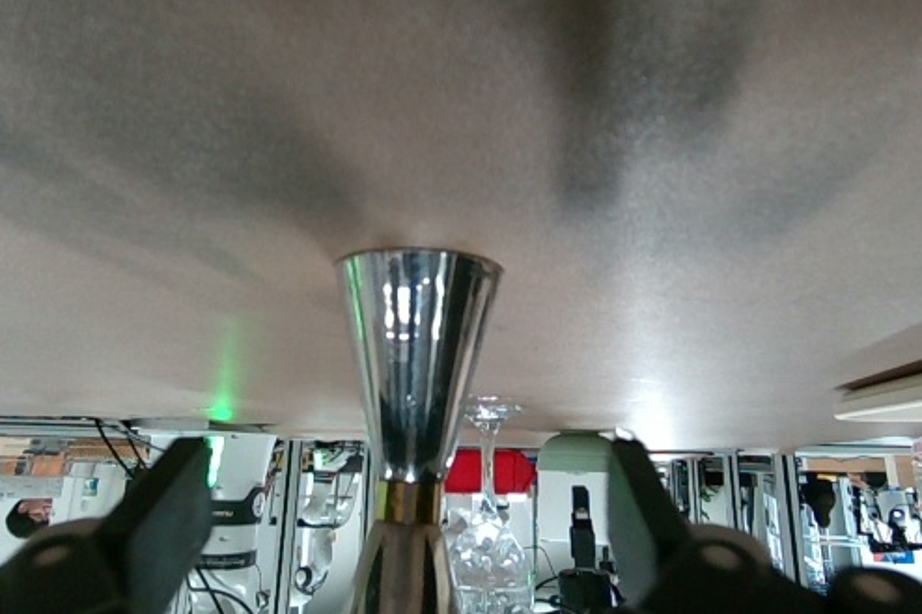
Please state the horizontal and vertical adjustment that aligns the gripper's axis with the jigger.
A: 0.002m right, 0.043m down
B: 0.002m right, 0.043m up
Answer:
B
